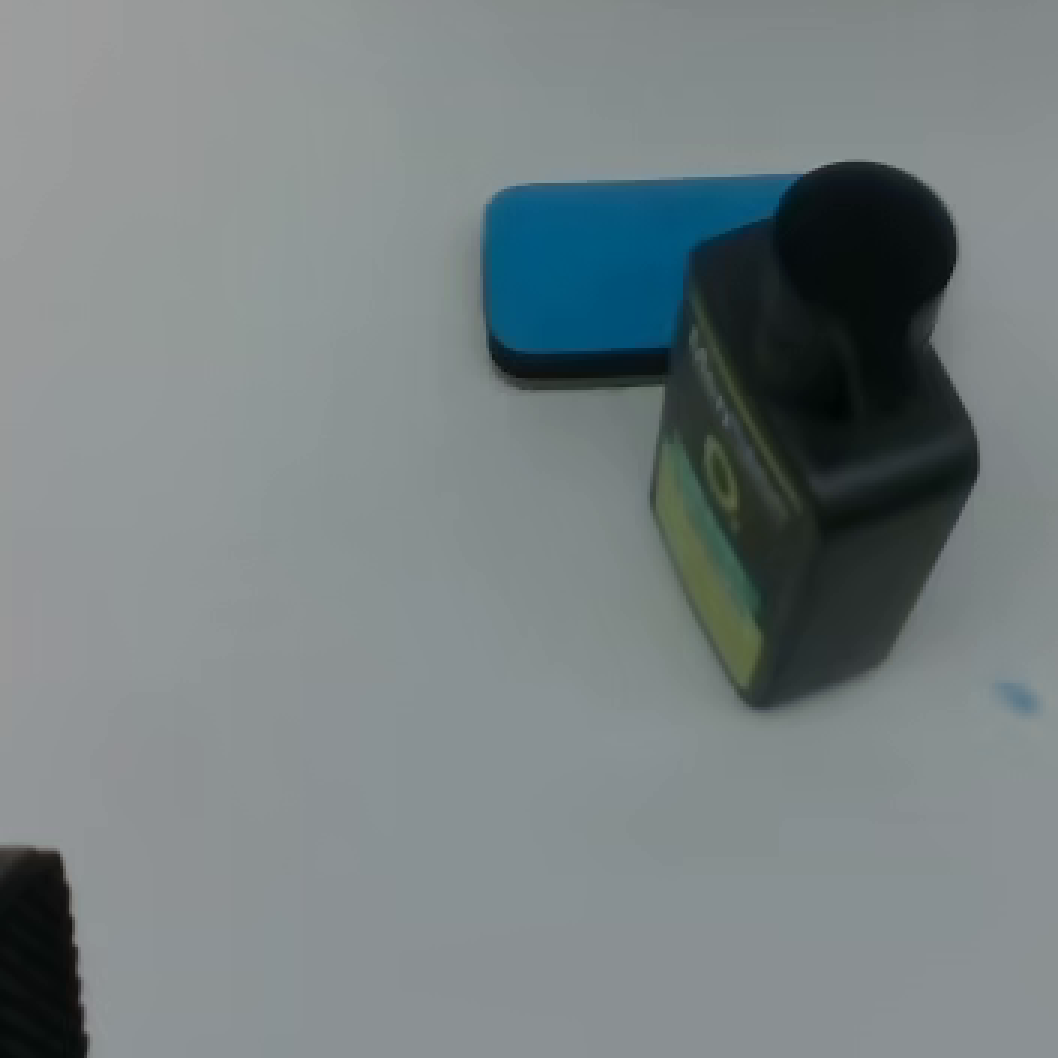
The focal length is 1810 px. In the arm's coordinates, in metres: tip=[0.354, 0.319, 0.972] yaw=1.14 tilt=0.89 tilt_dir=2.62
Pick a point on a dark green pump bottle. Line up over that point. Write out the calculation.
Dark green pump bottle: pixel (816, 460)
Going straight down, the gripper lands: below the picture
Gap right in the picture: about 0.051 m
Gap up in the picture: about 0.116 m
Picture right, in the arm's axes = (cos(yaw), sin(yaw)) = (cos(1.14), sin(1.14)) = (0.418, 0.909)
Picture up, in the arm's axes = (-sin(yaw), cos(yaw)) = (-0.909, 0.418)
Move = gap right * picture right + gap up * picture up = 0.051 * (0.418, 0.909) + 0.116 * (-0.909, 0.418) = (-0.084, 0.095) m
Goal = tip + move = (0.354, 0.319) + (-0.084, 0.095) = (0.270, 0.414) m
Length of the move = sqrt((-0.084)^2 + 0.095^2) = 0.127 m
Lined up to begin with (within 0.02 m)? 0.127 >= 0.02, so no
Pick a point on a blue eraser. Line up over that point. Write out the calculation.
Blue eraser: pixel (582, 262)
Going straight down, the gripper lands: below the picture
Gap right in the picture: about 0.019 m
Gap up in the picture: about 0.213 m
Picture right, in the arm's axes = (cos(yaw), sin(yaw)) = (cos(1.14), sin(1.14)) = (0.418, 0.909)
Picture up, in the arm's axes = (-sin(yaw), cos(yaw)) = (-0.909, 0.418)
Move = gap right * picture right + gap up * picture up = 0.019 * (0.418, 0.909) + 0.213 * (-0.909, 0.418) = (-0.186, 0.106) m
Goal = tip + move = (0.354, 0.319) + (-0.186, 0.106) = (0.168, 0.425) m
Length of the move = sqrt((-0.186)^2 + 0.106^2) = 0.214 m
Lined up to begin with (within 0.02 m)? 0.214 >= 0.02, so no
